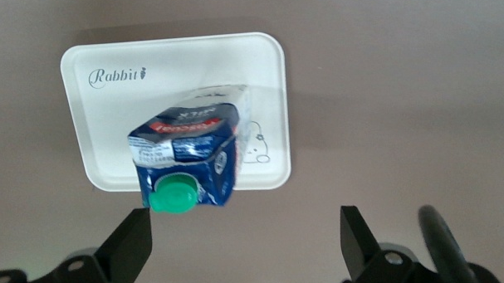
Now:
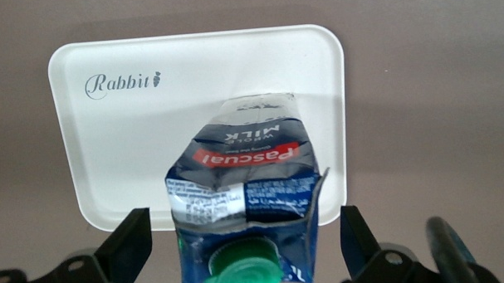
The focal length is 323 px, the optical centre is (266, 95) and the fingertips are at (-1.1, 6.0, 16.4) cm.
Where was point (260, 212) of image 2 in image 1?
[183, 157]
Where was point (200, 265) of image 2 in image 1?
[150, 189]
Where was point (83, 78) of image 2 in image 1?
[87, 72]
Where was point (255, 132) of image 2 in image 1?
[199, 112]
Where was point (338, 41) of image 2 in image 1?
[279, 45]
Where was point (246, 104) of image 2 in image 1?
[203, 93]
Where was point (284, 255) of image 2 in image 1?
[202, 186]
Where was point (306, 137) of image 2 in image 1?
[227, 115]
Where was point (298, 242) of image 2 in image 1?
[208, 177]
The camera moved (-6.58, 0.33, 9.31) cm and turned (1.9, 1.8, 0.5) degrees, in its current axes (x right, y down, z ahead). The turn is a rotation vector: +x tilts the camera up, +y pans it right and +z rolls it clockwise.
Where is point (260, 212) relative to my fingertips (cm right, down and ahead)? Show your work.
In image 1: (183, 157)
Lens distortion: small
Without the rotation = (183, 157) rotated by (-1.9, -1.8, -0.5) degrees = (172, 170)
Shift in x = 172 - 260 = -88 px
Pixels from centre = 172 - 266 = -94 px
Depth = (focal length * move right - pixels from centre * move ahead) / shift = (323 * (-6.58) - (-94) * 9.31) / (-88) = (-2125.34 - (-875.14)) / (-88) = -1250.2 / (-88) = 14.2 cm
Right of the camera = (x - centre x) * depth / focal length = (260 - 266) * 14.2 / 323 = -0.3 cm
Down from the camera = (y - centre y) * depth / focal length = (212 - 95) * 14.2 / 323 = 5.1 cm
From the fingertips = (right, down, depth) - fingertips = (-0.3, 5.1, 14.2) - (-1.1, 6.0, 16.4) = (0.8, -0.9, -2.2) cm
Between the fingers? yes
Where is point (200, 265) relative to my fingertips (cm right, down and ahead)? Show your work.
In image 1: (150, 189)
Lens distortion: small
Without the rotation = (150, 189) rotated by (-1.9, -1.8, -0.5) degrees = (138, 203)
Shift in x = 138 - 200 = -62 px
Pixels from centre = 138 - 266 = -128 px
Depth = (focal length * move right - pixels from centre * move ahead) / shift = (323 * (-6.58) - (-128) * 9.31) / (-62) = (-2125.34 - (-1191.68)) / (-62) = -933.66 / (-62) = 15.1 cm
Right of the camera = (x - centre x) * depth / focal length = (200 - 266) * 15.1 / 323 = -3.1 cm
Down from the camera = (y - centre y) * depth / focal length = (265 - 95) * 15.1 / 323 = 7.9 cm
From the fingertips = (right, down, depth) - fingertips = (-3.1, 7.9, 15.1) - (-1.1, 6.0, 16.4) = (-2.0, 1.9, -1.3) cm
Between the fingers? no
